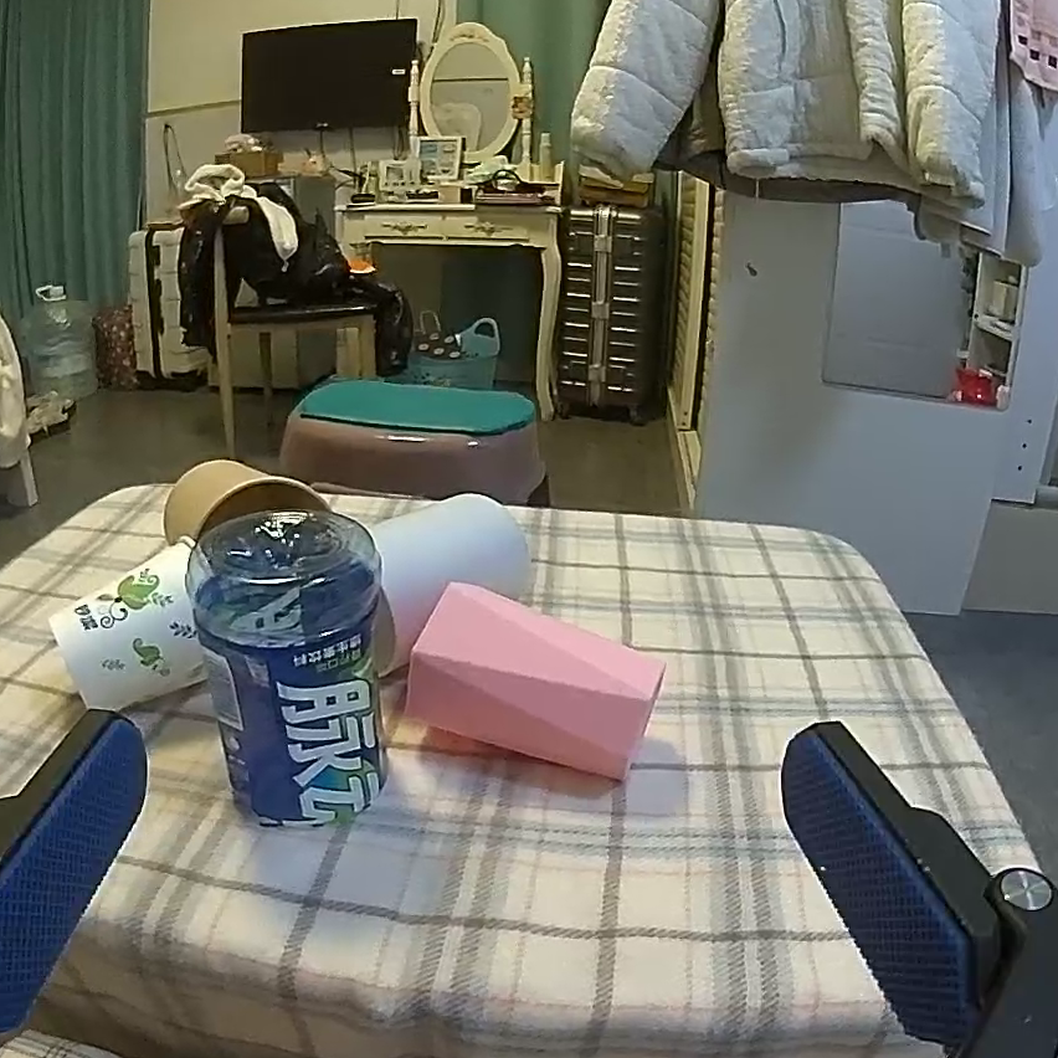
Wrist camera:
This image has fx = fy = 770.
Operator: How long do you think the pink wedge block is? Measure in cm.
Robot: 9.7 centimetres
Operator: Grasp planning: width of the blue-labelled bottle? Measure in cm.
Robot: 5.9 centimetres
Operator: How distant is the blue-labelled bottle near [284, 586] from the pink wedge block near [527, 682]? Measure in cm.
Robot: 10.2 centimetres
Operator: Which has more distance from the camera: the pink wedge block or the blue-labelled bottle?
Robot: the pink wedge block
